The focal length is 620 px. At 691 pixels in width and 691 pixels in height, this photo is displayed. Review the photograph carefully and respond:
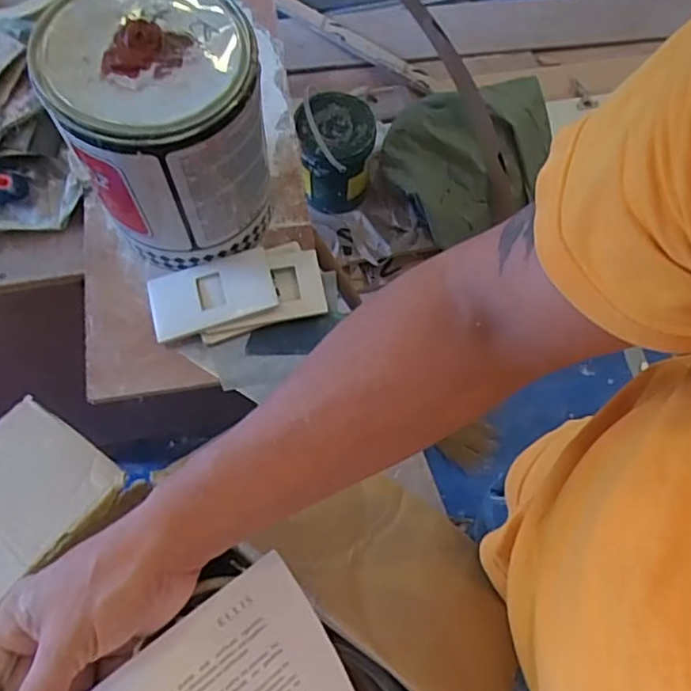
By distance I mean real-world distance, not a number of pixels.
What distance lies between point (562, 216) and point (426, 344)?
11.1cm

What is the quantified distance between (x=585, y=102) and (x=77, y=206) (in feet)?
4.715

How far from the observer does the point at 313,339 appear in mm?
607

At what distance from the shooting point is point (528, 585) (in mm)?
466

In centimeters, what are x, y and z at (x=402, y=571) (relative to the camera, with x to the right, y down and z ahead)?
(4.9, 19.1, 53.2)

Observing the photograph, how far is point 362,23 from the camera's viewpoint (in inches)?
72.58

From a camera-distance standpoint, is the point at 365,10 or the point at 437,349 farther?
the point at 365,10

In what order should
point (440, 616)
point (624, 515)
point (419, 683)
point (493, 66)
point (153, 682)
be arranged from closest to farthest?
point (624, 515) < point (153, 682) < point (419, 683) < point (440, 616) < point (493, 66)

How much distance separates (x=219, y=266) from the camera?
0.607 metres

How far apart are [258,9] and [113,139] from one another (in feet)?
1.286

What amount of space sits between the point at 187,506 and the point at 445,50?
3.175 feet

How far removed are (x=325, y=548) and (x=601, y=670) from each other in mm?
265

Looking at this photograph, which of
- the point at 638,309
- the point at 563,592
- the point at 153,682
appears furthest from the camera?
the point at 153,682

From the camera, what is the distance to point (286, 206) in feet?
2.163

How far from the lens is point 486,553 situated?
551 mm

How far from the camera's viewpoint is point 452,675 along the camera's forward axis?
1.571ft

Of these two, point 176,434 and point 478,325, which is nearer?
point 478,325

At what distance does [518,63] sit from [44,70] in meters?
1.643

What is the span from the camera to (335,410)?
0.365 meters

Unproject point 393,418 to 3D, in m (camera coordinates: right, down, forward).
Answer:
(0.028, 0.042, 0.365)

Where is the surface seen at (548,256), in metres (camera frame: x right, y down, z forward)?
(0.091, -0.040, 0.275)

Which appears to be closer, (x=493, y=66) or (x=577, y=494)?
(x=577, y=494)

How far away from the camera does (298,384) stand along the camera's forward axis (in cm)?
37.6
